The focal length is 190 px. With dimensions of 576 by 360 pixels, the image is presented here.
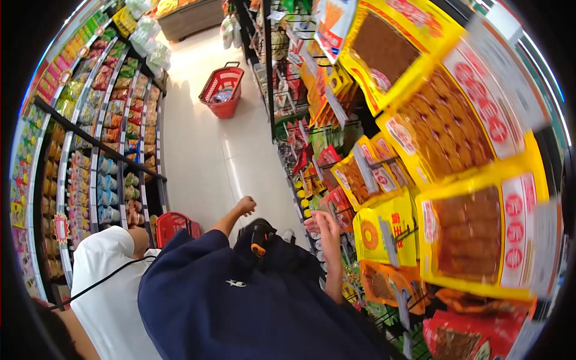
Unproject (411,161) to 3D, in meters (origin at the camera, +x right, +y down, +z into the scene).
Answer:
(0.213, -0.056, 0.284)

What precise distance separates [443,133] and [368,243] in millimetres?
399

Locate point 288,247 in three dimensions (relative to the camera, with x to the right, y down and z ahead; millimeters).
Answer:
(-19, 204, 667)

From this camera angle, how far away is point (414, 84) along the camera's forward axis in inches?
7.82

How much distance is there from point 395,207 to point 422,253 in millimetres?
160

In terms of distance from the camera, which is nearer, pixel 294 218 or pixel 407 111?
pixel 407 111

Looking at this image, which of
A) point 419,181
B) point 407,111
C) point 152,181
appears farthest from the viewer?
point 152,181

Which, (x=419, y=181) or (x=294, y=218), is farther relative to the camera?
(x=294, y=218)

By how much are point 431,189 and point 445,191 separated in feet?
0.111

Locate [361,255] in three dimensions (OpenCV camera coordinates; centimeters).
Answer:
(22.8, 21.1, 56.5)

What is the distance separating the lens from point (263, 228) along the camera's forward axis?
0.674 metres

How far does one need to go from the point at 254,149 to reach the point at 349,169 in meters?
1.324

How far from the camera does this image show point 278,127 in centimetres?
149.7

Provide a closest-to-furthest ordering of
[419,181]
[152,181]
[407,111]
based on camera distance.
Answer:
1. [407,111]
2. [419,181]
3. [152,181]

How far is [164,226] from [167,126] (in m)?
1.144

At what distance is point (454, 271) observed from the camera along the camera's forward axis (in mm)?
187

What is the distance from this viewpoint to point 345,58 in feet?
1.013

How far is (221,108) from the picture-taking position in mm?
1411

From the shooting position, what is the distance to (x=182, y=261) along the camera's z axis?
19.6 centimetres

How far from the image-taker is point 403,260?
0.370m

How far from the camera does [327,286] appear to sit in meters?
0.431

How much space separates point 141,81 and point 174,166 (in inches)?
42.59
